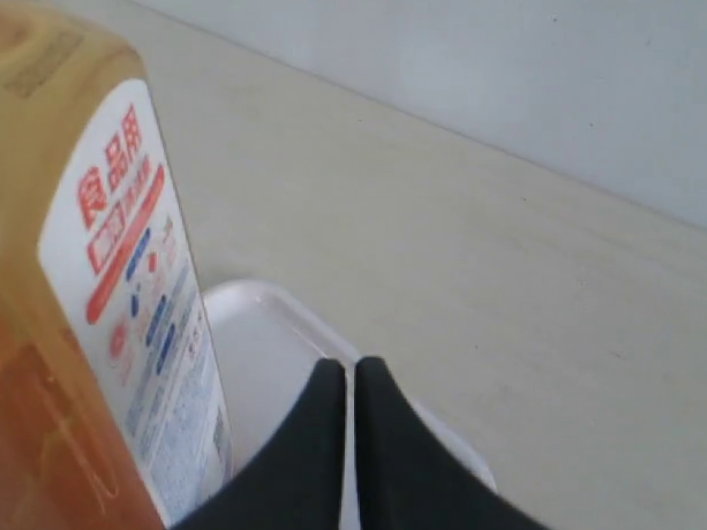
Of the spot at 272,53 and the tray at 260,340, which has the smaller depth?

The tray at 260,340

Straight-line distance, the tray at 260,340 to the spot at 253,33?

Approximately 43.4 cm

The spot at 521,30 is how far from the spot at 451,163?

Approximately 11.4 cm

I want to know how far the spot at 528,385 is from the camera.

Approximately 30.8 cm

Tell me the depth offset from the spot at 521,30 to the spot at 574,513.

Approximately -17.3 cm

